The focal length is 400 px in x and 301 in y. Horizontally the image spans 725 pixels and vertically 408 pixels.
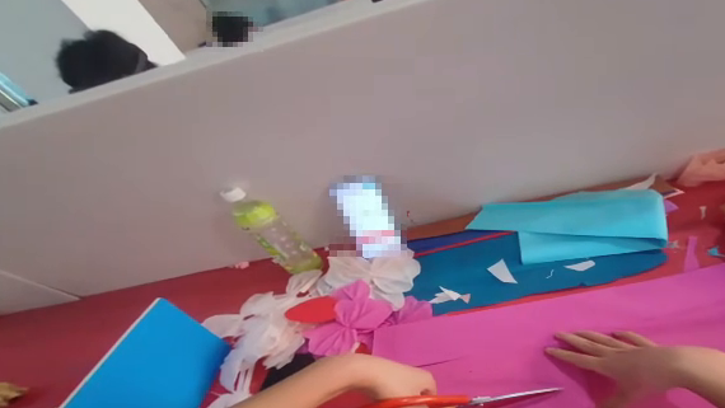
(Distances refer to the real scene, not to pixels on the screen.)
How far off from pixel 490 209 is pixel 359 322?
0.312 metres

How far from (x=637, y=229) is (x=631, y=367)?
0.292 meters

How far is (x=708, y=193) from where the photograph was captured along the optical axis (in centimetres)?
53.6

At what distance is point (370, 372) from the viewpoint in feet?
0.990

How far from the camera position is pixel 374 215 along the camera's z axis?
643mm

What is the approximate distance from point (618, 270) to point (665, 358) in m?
0.230

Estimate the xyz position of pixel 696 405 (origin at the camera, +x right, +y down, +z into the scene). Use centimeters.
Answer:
(29.1, 22.6, 25.4)

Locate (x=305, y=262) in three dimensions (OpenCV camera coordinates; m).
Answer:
(-0.099, 0.135, 0.725)

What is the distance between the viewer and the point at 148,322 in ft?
1.656

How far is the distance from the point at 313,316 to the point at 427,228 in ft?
0.851

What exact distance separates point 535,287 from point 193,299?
656mm

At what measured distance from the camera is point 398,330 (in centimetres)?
50.0

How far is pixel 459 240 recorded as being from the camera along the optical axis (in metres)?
0.610

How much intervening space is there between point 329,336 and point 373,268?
156 mm

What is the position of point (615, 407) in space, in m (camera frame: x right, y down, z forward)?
(0.217, 0.228, 0.266)

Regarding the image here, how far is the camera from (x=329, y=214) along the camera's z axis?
0.708m

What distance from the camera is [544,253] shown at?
0.523 metres

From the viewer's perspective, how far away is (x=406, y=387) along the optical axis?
301 mm
